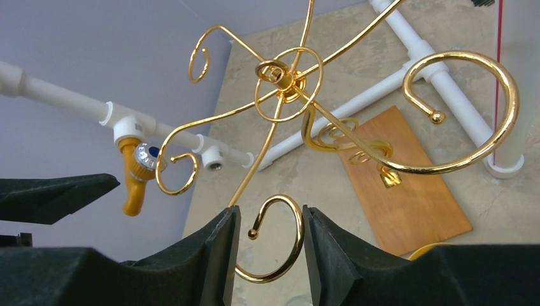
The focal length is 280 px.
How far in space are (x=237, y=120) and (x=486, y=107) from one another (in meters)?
0.502

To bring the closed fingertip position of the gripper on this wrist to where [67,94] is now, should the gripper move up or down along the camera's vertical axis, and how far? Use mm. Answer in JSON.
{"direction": "up", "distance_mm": 99}

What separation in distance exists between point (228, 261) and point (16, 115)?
1.828 feet

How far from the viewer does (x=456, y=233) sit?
35.5 cm

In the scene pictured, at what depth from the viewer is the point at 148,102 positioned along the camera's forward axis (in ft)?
2.092

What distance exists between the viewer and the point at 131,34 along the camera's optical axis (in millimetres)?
600

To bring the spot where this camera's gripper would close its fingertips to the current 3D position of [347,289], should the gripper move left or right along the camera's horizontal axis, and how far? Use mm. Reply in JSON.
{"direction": "right", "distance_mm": 20}

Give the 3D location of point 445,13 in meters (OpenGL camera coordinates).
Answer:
(0.286, 0.240, -0.458)

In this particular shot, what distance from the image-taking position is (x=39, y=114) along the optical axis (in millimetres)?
490

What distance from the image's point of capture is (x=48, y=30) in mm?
492

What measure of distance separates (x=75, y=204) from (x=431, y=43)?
1.762 ft

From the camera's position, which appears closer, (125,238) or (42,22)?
(42,22)

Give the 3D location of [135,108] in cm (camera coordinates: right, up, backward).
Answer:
(-31.2, 10.8, -61.6)

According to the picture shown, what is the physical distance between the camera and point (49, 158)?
0.505 metres

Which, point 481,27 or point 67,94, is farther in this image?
point 481,27

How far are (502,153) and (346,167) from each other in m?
0.227

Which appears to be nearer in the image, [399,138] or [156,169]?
[156,169]

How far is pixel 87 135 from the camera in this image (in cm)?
54.9

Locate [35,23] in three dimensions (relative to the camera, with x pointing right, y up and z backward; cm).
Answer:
(-41.9, 23.3, -47.8)

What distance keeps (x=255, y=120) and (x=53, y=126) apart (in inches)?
15.55

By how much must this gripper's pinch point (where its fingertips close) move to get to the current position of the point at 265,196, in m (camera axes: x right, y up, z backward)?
(-0.018, -0.056, -0.432)

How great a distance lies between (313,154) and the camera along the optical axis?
0.538 metres

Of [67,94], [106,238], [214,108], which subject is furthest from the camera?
[214,108]

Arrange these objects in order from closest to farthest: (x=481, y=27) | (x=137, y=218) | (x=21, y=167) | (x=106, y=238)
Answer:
1. (x=481, y=27)
2. (x=21, y=167)
3. (x=106, y=238)
4. (x=137, y=218)

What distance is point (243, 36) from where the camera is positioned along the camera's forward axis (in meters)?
0.772

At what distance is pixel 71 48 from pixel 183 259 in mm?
622

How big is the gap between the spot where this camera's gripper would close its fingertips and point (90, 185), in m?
0.158
